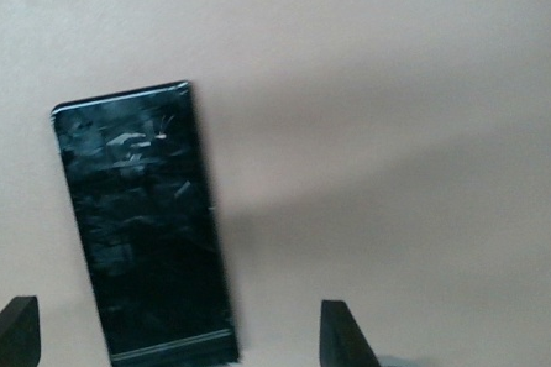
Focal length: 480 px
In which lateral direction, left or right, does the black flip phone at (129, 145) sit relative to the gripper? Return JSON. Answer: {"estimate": "left"}
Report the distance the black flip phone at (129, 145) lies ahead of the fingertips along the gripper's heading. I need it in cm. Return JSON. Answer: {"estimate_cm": 8.3}
